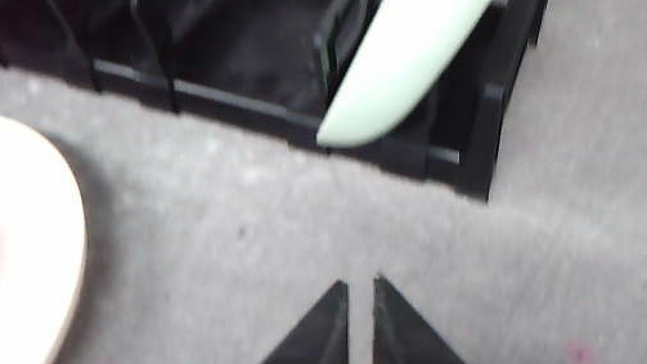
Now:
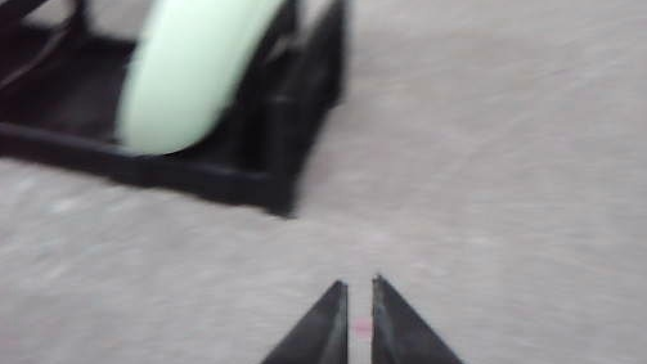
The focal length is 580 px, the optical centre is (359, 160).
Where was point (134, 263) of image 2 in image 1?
[327, 248]
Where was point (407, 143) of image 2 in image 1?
[624, 103]
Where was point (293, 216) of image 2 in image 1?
[491, 201]
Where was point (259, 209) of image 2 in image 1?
[448, 187]
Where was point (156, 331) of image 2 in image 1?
[357, 331]
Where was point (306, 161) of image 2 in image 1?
[503, 128]
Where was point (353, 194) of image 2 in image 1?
[559, 173]
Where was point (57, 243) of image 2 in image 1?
[250, 220]
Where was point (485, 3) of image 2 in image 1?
out of view
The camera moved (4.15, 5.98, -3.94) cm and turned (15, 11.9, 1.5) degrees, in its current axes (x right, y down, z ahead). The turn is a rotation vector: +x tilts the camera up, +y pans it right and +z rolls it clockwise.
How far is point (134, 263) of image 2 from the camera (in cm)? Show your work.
Same point in image 1: (327, 248)
Lens distortion: small
With the camera's turn undone = (327, 248) rotated by (-15, -11.9, -1.5) degrees = (199, 423)
Disparity in y = 423 - 263 = 160 px
Pixels from centre = 423 - 160 = 263 px
Depth = (focal length * move down - pixels from centre * move ahead) / disparity = (580 * 5.98 - 263 * (-3.94)) / 160 = (3468.4 - (-1036.22)) / 160 = 4504.62 / 160 = 28.2 cm
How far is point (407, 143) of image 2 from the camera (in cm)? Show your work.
Same point in image 1: (624, 103)
Lens distortion: small
With the camera's turn undone = (624, 103) rotated by (-15, -11.9, -1.5) degrees = (491, 250)
Disparity in y = 250 - 143 = 107 px
Pixels from centre = 250 - 160 = 90 px
Depth = (focal length * move down - pixels from centre * move ahead) / disparity = (580 * 5.98 - 90 * (-3.94)) / 107 = (3468.4 - (-354.6)) / 107 = 3823 / 107 = 35.7 cm
